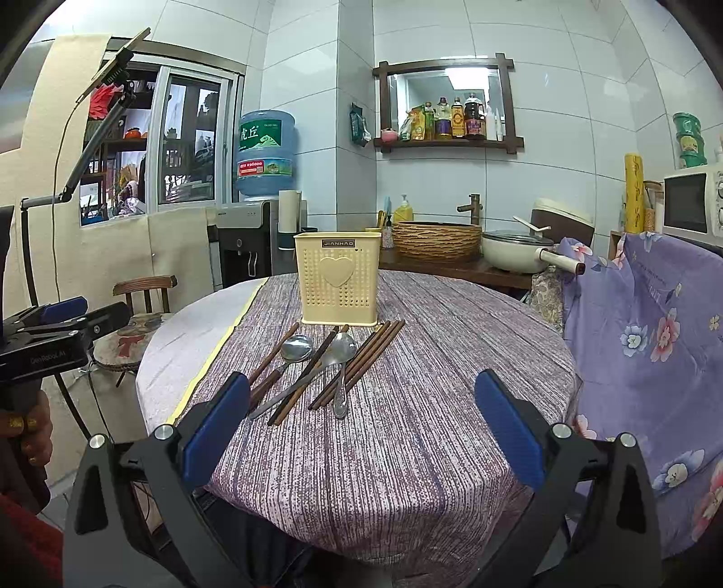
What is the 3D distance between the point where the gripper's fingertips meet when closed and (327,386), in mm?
194

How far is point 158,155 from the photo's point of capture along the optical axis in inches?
32.03

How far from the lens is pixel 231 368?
0.332 metres

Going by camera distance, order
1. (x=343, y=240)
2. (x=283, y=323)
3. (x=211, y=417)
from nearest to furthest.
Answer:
(x=211, y=417)
(x=343, y=240)
(x=283, y=323)

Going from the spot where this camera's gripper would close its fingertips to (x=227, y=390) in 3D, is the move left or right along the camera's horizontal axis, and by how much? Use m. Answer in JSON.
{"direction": "left", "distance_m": 0.052}

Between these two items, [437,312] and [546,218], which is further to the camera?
[546,218]

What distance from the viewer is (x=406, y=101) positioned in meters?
1.228

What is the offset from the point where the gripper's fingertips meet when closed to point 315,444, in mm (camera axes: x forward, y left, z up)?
(89, 41, -97)

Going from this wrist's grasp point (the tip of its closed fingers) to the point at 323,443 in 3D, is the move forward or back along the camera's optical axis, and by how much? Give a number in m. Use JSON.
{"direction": "forward", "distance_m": 0.091}

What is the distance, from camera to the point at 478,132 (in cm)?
101.7

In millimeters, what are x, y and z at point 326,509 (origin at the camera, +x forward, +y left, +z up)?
(155, 25, -156)

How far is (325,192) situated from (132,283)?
2.840 ft

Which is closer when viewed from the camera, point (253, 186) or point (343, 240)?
point (343, 240)

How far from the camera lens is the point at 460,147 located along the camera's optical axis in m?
1.181

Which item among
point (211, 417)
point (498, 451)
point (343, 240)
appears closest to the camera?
point (211, 417)

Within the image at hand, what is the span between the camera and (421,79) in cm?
114.3

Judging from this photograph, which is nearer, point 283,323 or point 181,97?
point 283,323

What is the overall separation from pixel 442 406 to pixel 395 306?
312 mm

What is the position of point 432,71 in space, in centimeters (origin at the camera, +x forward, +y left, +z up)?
(110.1, -38.3, 118.5)

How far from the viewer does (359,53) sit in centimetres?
106.8

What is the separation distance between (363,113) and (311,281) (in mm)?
1176

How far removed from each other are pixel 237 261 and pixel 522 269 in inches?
44.58

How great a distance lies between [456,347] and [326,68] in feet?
4.231

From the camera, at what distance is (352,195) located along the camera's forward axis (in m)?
1.238

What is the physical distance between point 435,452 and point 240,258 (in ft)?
3.704

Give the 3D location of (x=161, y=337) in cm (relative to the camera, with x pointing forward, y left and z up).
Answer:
(39.6, 35.3, -7.8)

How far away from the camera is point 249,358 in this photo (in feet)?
1.176
